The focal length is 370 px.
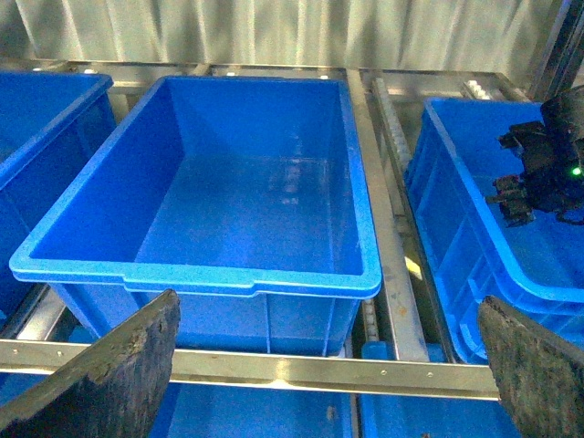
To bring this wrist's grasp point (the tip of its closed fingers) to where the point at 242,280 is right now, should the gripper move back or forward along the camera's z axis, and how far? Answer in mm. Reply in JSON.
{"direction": "forward", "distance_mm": 216}

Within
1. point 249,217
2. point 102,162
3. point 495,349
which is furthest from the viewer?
point 249,217

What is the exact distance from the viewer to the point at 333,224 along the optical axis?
59.9 centimetres

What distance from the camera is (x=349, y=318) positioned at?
1.277ft

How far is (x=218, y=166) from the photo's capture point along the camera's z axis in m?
0.743

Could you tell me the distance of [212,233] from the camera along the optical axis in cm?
59.8

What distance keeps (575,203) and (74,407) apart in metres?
0.487

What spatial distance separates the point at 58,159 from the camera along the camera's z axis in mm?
539

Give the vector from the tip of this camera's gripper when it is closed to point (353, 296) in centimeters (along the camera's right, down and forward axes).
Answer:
(4.7, 4.4, 22.5)

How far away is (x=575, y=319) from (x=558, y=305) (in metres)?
0.050

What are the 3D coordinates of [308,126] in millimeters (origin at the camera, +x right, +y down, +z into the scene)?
(35, -194, 731)

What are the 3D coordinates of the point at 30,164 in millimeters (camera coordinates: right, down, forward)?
(-348, -78, 482)

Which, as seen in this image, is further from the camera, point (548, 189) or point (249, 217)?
point (249, 217)

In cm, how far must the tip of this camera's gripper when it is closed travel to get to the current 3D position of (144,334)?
4.7

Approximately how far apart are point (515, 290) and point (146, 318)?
0.344 m

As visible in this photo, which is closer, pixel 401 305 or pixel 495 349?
pixel 495 349

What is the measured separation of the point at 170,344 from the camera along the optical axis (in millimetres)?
93

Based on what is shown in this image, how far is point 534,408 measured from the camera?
7.9cm

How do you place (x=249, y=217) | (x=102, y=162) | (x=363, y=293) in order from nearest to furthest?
(x=363, y=293)
(x=102, y=162)
(x=249, y=217)

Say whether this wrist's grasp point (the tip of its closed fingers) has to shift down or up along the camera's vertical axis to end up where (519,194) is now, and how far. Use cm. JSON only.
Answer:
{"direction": "up", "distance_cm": 5.7}

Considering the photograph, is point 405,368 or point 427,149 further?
point 427,149

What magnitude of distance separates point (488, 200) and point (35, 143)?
63.0 cm

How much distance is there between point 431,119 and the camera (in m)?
0.574

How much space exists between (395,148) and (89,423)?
72.8cm

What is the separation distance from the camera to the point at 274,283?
31.8 centimetres

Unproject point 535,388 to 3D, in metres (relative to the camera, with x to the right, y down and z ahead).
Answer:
(0.053, 0.036, 0.078)

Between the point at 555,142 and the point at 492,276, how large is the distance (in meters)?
0.162
